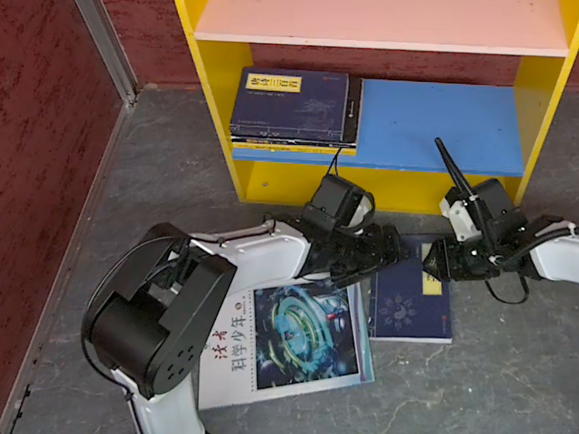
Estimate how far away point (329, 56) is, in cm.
119.4
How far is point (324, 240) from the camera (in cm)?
72.2
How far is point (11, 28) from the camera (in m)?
0.874
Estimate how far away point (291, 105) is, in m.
0.957
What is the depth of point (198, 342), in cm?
51.3
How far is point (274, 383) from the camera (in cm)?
83.6
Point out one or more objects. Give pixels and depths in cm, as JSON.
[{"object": "navy book set", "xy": [286, 106], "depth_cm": 94.9}]
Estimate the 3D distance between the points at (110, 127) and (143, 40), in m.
0.207
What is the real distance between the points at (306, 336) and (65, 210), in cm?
52.1
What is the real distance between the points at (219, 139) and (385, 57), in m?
0.459
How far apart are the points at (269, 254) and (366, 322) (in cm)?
34.2
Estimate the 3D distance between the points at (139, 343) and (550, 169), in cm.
84.8
